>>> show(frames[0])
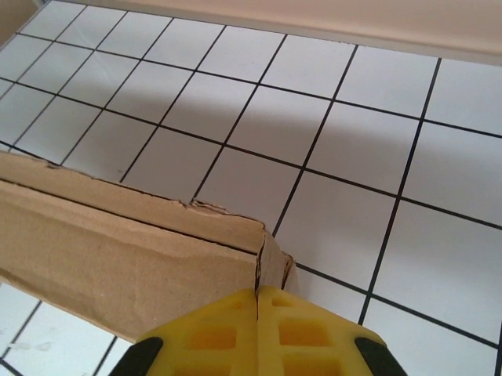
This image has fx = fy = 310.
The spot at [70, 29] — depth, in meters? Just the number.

0.545

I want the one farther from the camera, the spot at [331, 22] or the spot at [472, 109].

spot at [331, 22]

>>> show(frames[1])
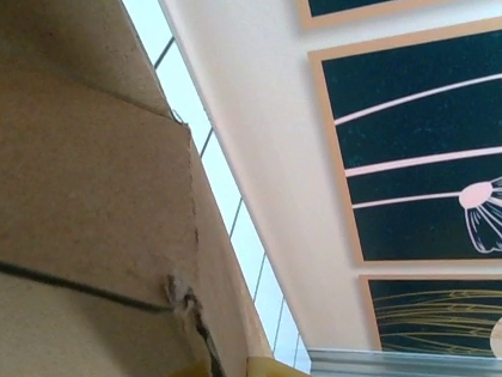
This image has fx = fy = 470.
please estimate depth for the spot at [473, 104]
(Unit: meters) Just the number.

0.454

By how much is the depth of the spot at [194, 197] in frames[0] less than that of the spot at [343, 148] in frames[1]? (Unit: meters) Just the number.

0.173

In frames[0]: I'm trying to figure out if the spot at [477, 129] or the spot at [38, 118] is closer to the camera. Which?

spot at [477, 129]

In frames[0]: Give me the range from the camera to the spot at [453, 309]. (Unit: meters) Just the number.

0.253

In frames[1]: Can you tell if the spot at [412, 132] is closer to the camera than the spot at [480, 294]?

Yes

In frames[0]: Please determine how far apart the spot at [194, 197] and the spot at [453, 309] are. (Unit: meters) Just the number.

0.263

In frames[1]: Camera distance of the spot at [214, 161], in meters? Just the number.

0.478

